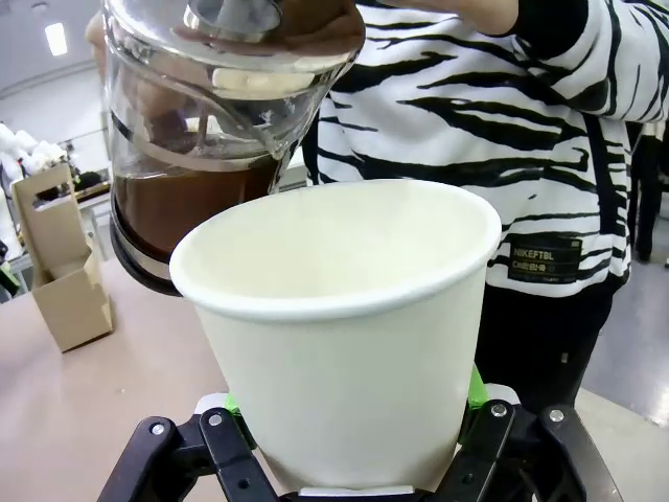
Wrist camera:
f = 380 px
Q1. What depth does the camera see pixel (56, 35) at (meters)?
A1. Roughly 2.735 meters

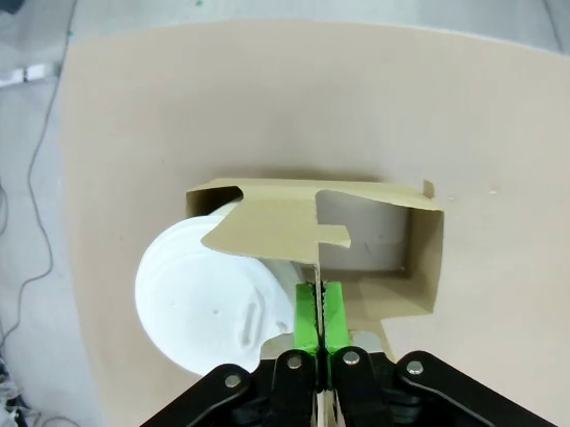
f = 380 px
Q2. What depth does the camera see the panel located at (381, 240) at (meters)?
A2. Roughly 0.394 meters

